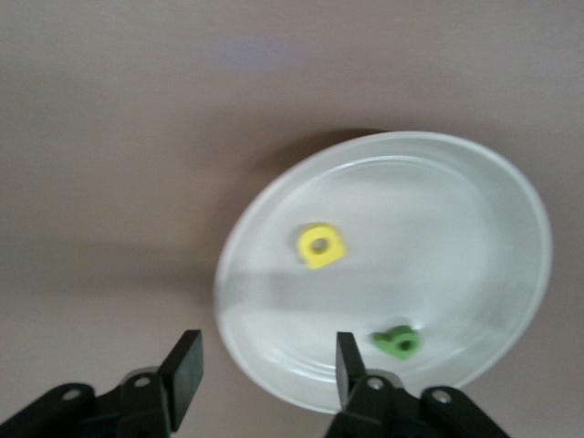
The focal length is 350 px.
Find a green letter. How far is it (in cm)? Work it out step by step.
Pixel: (397, 341)
Opposite edges: (379, 349), (420, 336)
Apparent span = sqrt((420 - 379)^2 + (349 - 336)^2) = 43 px
Actual span ≈ 3.0 cm
Depth = focal length * actual span / apparent span = 350 * 3.0 / 43 = 24.4 cm
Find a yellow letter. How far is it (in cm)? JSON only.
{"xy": [321, 246], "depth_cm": 21.3}
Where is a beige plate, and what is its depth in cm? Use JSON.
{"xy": [511, 191], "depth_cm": 19.4}
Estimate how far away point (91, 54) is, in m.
0.169
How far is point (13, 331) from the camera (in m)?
0.227
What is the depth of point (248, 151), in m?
0.193
